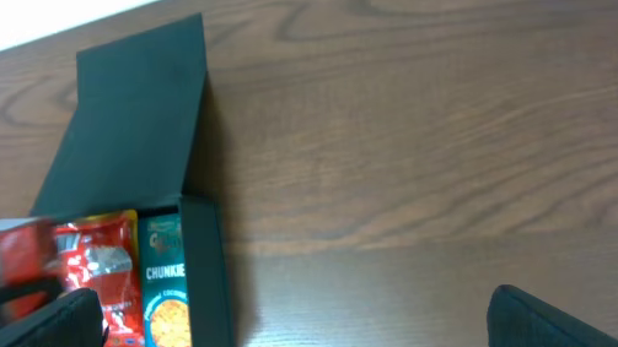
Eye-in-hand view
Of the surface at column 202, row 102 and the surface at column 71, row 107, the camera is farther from the surface at column 71, row 107.
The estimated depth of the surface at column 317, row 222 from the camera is 43.0 cm.
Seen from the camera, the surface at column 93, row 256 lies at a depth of 41.8 cm.
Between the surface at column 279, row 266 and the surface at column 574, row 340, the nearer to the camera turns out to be the surface at column 574, row 340.
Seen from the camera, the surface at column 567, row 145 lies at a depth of 38.0 cm.
